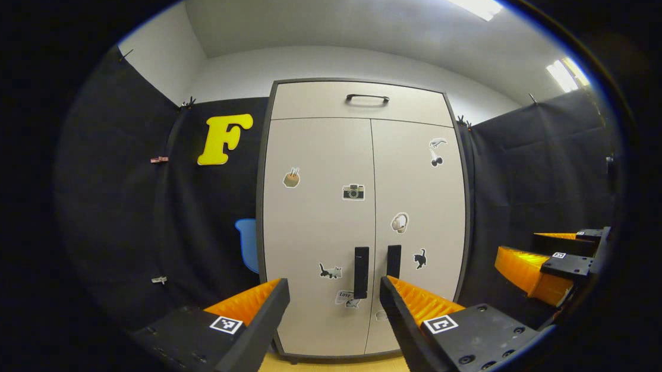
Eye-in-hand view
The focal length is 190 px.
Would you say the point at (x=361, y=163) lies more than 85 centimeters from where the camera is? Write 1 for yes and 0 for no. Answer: 0
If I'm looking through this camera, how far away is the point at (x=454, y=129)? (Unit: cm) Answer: I'd say 47 centimeters.
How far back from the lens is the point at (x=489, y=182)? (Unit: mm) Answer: Estimated at 897 millimeters.
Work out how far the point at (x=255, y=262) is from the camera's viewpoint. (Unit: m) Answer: The point at (x=255, y=262) sits about 0.81 meters away.
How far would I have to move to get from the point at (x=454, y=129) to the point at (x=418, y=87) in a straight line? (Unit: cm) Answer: Approximately 20 centimeters.
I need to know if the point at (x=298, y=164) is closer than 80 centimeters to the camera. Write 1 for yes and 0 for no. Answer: 1
